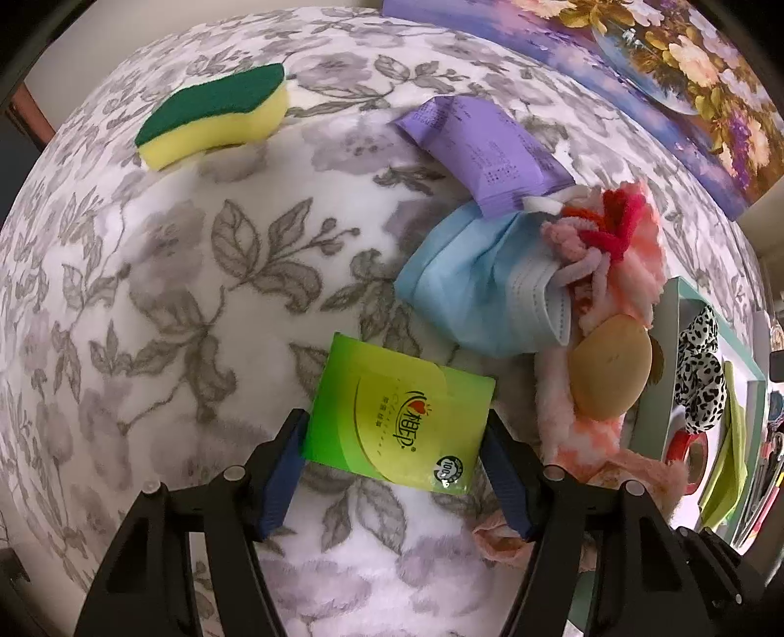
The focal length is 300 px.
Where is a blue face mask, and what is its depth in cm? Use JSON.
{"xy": [471, 284], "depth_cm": 11.4}
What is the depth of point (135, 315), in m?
0.120
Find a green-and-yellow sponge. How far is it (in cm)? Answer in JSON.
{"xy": [216, 115], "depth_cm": 11.0}
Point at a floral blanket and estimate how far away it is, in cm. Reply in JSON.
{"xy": [196, 275], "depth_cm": 12.8}
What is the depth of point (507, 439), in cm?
9.2
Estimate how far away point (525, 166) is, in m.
0.111
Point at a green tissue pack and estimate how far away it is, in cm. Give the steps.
Location: (397, 422)
Endpoints: (381, 479), (418, 357)
Size in the image = √((418 − 381)² + (479 − 357)²) = 127 px
Actual size ≈ 4.4 cm
Depth = focal length × actual size ÷ size in the image = 300 × 4.4 ÷ 127 = 10.4 cm
